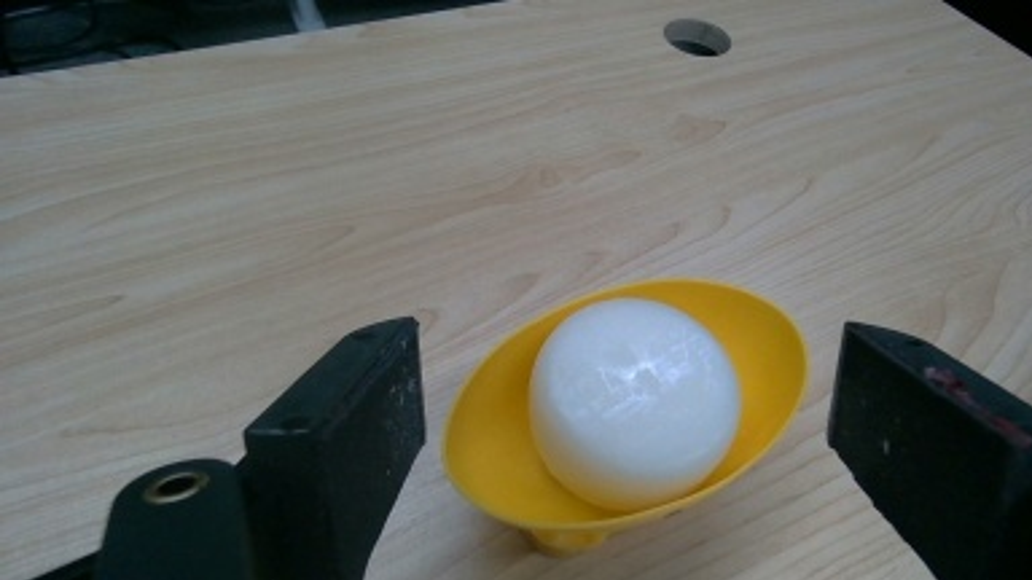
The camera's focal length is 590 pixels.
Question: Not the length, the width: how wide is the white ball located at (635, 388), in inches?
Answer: 2.5 in or so.

